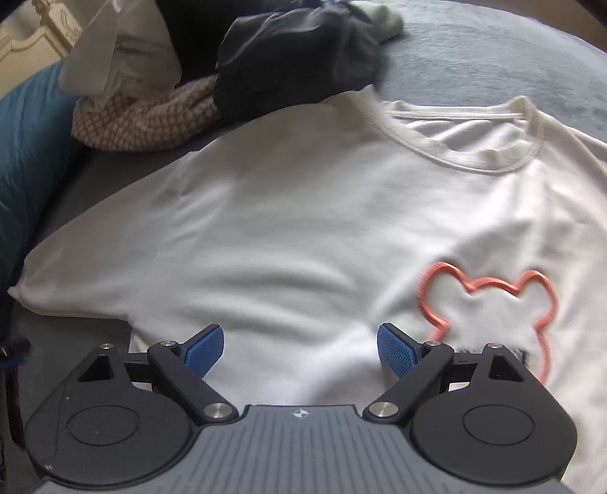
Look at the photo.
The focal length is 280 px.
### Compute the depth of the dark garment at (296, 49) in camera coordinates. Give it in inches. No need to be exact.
About 8in.

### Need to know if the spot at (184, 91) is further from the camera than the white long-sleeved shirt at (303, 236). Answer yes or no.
Yes.

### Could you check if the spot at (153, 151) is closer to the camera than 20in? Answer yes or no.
Yes.

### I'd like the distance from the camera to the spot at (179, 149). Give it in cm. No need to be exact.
About 30cm.

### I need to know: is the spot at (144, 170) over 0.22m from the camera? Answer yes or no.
Yes.

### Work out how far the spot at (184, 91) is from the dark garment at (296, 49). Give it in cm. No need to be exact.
About 16cm.

